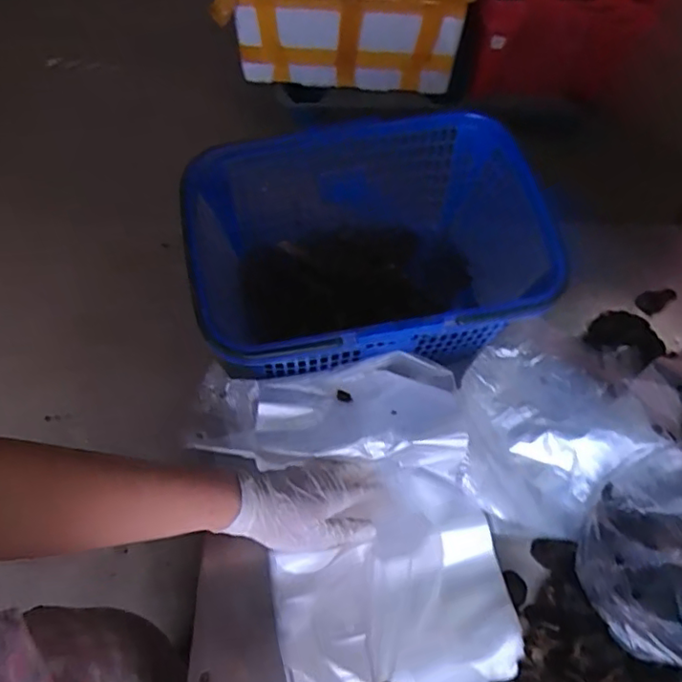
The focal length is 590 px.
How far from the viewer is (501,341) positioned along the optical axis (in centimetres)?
64.6

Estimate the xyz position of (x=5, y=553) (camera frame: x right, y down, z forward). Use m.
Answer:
(-0.230, 0.146, 0.397)

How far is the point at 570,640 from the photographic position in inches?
21.25

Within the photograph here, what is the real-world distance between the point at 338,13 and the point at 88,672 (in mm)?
1553

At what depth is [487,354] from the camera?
642mm

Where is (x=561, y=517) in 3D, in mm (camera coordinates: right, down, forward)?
(219, 176, 592)

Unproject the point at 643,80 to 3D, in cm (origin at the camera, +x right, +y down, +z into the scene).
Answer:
(88.1, -75.8, 177.5)

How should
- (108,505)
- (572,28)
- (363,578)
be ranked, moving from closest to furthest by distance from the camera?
1. (108,505)
2. (363,578)
3. (572,28)

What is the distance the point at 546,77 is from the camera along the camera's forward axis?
5.688 ft

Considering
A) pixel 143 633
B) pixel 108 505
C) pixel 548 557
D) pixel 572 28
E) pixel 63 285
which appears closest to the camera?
pixel 108 505

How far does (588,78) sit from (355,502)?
1.650 metres

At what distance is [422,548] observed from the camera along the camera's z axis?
54.5cm

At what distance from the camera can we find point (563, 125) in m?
1.856

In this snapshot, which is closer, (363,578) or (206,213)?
(363,578)

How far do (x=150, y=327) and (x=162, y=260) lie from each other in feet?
0.749

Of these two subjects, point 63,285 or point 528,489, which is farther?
point 63,285

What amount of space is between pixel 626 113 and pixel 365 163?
5.067 feet

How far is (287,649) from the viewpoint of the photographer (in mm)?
512

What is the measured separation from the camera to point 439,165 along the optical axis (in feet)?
2.206

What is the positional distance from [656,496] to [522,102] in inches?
61.80

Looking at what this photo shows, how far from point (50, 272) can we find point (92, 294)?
0.445ft

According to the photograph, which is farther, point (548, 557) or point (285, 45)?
point (285, 45)

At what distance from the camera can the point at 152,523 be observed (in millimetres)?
439
